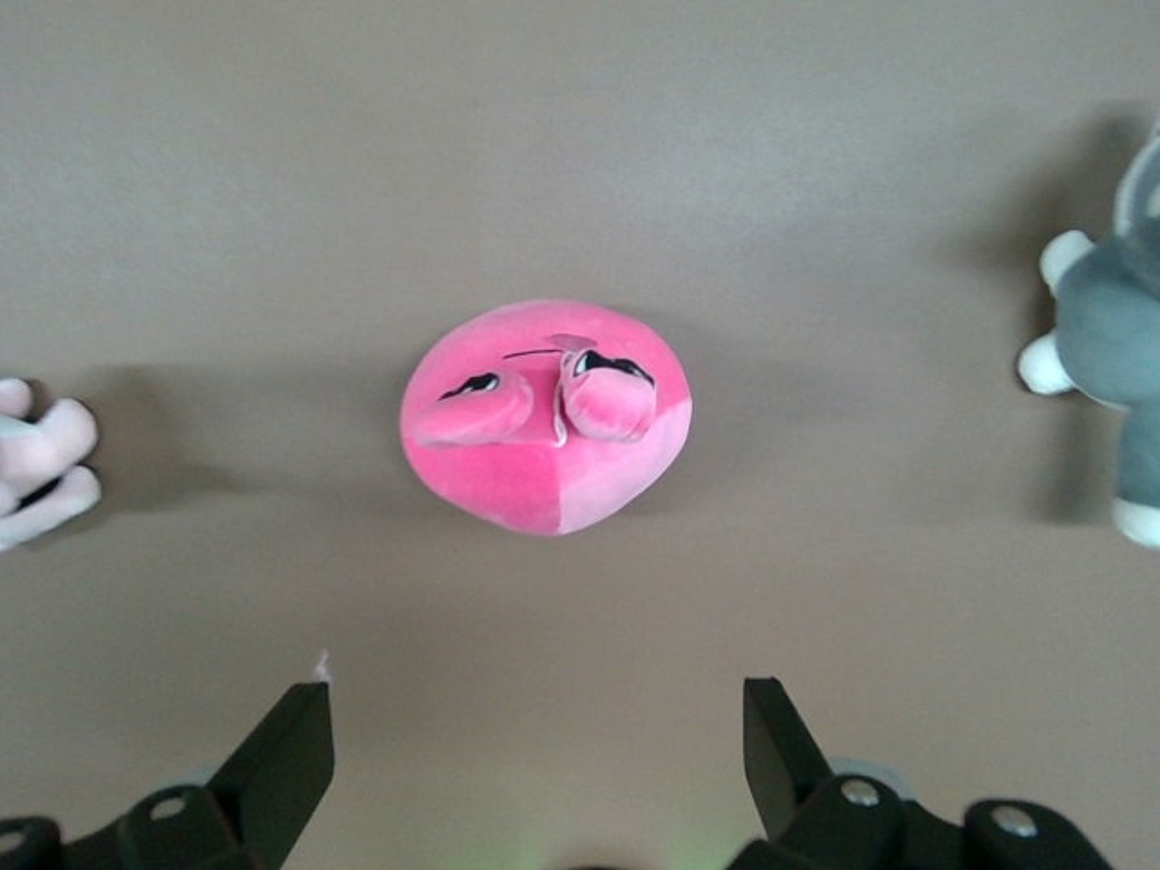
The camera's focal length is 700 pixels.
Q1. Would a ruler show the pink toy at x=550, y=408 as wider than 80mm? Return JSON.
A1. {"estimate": true}

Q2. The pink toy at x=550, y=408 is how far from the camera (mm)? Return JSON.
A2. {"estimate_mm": 373}

